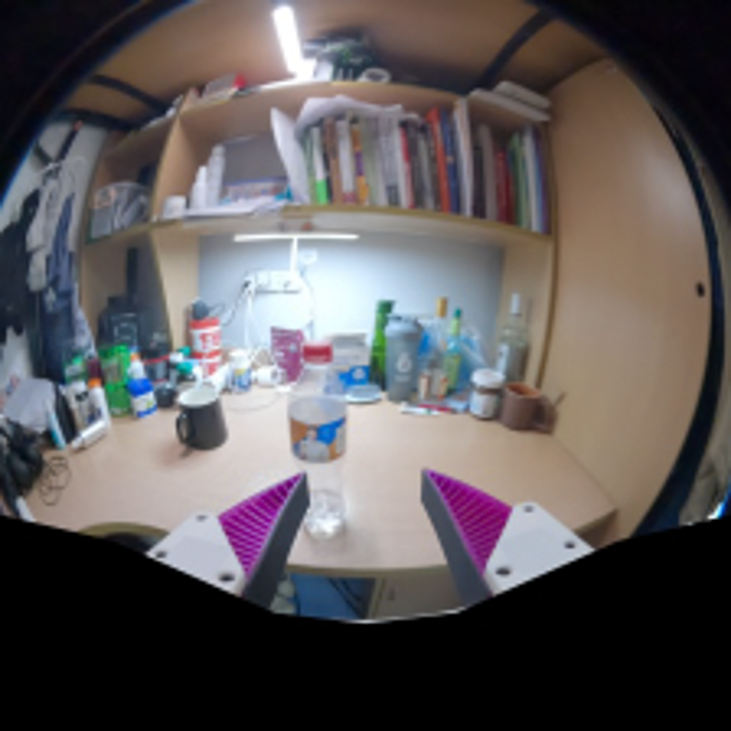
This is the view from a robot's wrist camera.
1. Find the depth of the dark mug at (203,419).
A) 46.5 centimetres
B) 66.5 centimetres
A) 46.5 centimetres
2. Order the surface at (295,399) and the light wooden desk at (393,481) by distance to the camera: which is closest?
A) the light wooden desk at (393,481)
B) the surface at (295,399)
B) the surface at (295,399)
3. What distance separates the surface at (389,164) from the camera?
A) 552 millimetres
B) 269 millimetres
A) 552 millimetres
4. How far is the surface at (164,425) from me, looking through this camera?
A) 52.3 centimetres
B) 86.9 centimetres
A) 52.3 centimetres
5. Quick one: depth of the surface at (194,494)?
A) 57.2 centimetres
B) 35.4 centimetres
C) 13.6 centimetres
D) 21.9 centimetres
B) 35.4 centimetres
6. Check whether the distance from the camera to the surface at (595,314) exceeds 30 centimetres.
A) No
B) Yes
B) Yes
